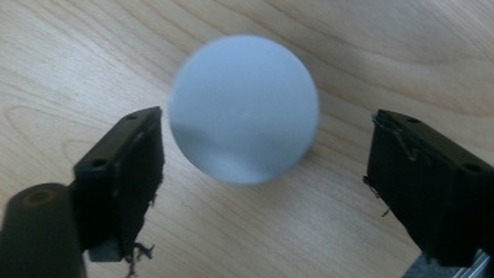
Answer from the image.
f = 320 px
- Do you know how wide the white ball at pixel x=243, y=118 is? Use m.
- ~0.040 metres
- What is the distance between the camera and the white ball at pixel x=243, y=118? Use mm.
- ~85 millimetres
